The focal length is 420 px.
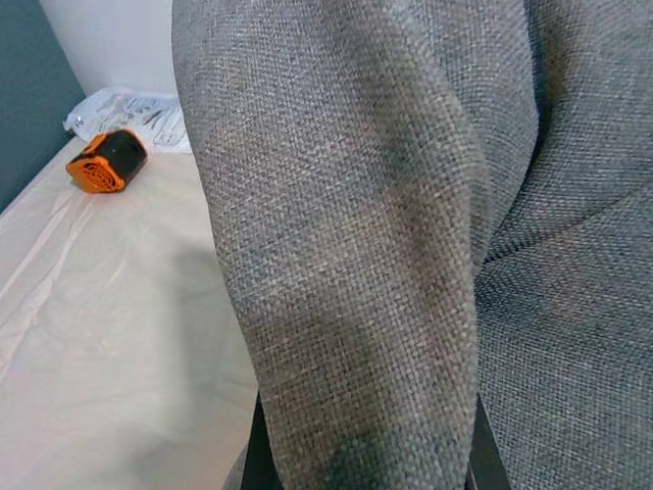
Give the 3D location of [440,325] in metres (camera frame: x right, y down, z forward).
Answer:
(0.016, 0.012, 0.061)

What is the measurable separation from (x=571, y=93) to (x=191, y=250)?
409 mm

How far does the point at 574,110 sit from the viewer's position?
0.272 feet

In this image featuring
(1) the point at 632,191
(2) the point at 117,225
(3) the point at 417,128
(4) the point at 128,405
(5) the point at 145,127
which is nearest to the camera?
(3) the point at 417,128

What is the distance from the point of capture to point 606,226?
88 mm

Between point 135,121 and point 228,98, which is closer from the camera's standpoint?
point 228,98

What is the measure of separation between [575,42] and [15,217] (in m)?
0.62

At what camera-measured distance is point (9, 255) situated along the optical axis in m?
0.47

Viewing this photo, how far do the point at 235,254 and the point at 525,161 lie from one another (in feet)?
0.20

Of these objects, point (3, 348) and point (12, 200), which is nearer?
point (3, 348)

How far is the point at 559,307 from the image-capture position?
3.49 inches

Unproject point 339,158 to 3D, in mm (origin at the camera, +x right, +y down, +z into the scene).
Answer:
(1, -14, 70)

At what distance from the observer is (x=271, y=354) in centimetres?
6.6

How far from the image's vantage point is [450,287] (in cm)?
6.2

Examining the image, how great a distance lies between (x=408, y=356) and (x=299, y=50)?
0.186ft

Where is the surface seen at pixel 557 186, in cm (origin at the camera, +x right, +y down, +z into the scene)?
(4.7, -1.2, 8.6)

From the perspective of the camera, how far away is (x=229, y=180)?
0.243 feet

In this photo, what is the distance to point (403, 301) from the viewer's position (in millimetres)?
63

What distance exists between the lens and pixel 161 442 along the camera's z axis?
0.29m

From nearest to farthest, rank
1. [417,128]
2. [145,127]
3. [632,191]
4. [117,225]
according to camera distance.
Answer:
[417,128], [632,191], [117,225], [145,127]

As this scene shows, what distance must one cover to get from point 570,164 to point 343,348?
61 millimetres

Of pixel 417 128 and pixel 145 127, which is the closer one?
pixel 417 128

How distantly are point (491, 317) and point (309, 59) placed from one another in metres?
0.07
